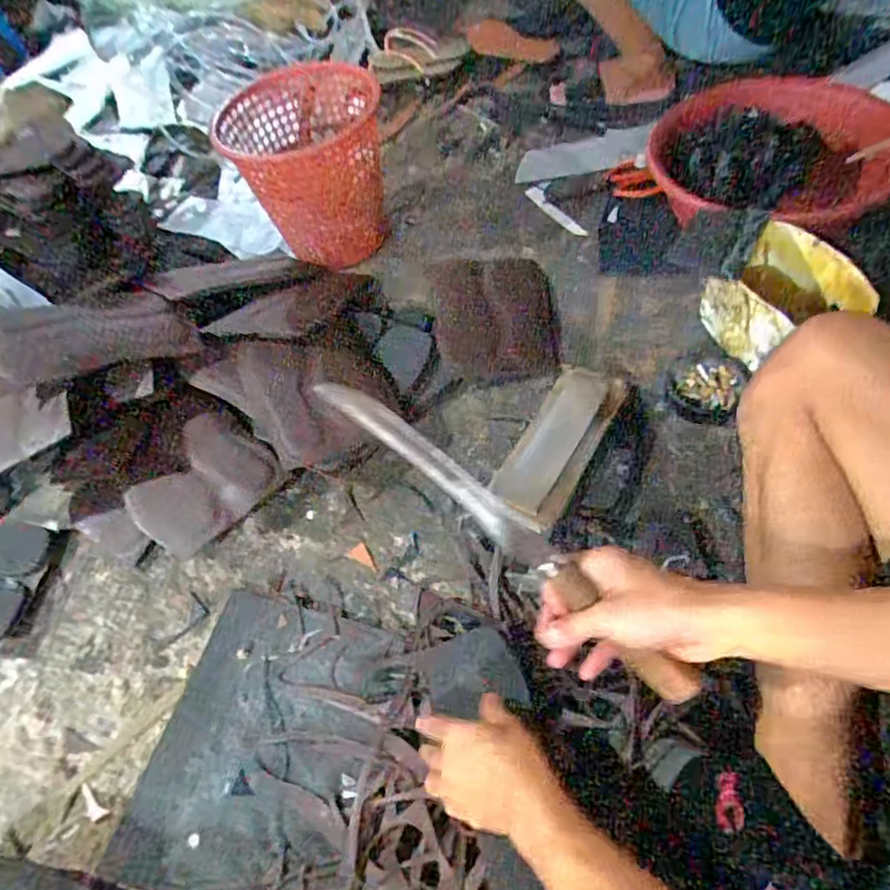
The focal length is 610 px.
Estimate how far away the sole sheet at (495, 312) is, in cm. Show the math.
Opposite edges: (434, 319), (558, 320)
True size across the view ≈ 18.1 cm
Size in pixels = √((558 - 434)² + (320 - 319)²) = 124 px
Depth = focal length × true size / size in pixels = 610 × 18.1 / 124 = 89.0 cm
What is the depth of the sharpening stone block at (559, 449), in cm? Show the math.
Opposite edges: (606, 375), (516, 511)
True size across the view ≈ 19.7 cm
Size in pixels = √((606 - 516)² + (511 - 375)²) = 163 px
Depth = focal length × true size / size in pixels = 610 × 19.7 / 163 = 73.7 cm
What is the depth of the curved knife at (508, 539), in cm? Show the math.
Opposite edges: (330, 383), (693, 698)
True size across the view ≈ 35.4 cm
Size in pixels = √((693 - 330)² + (698 - 383)²) = 481 px
Depth = focal length × true size / size in pixels = 610 × 35.4 / 481 = 44.9 cm
